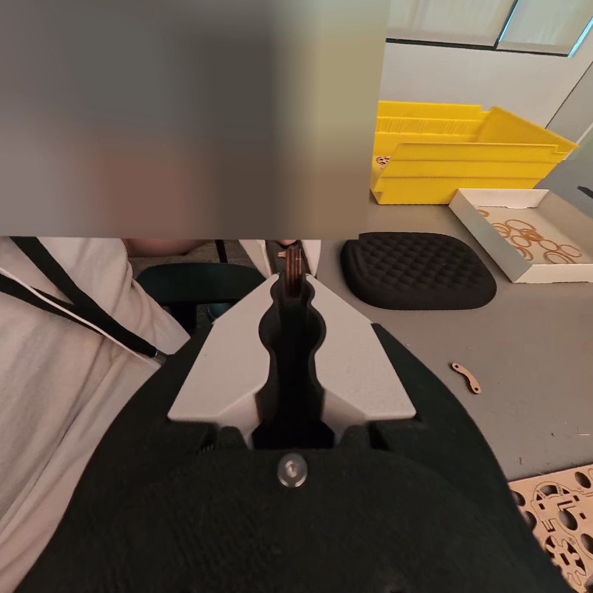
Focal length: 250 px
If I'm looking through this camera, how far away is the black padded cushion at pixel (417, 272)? roughly 11.8 in
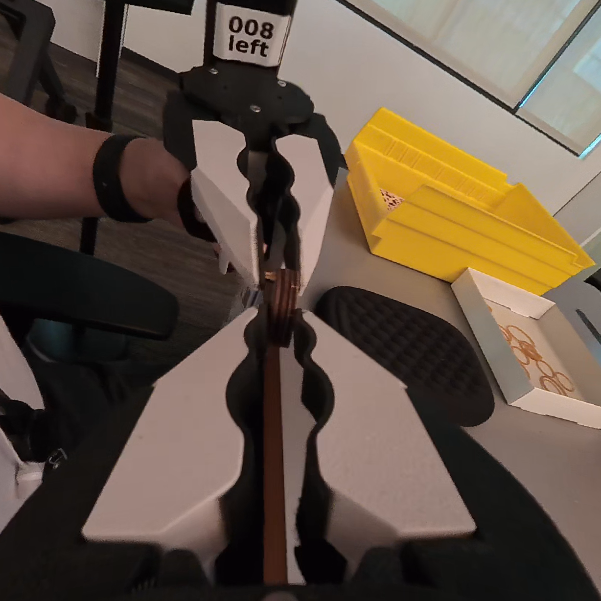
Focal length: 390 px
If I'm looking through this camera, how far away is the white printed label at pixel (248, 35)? roughly 9.0 in
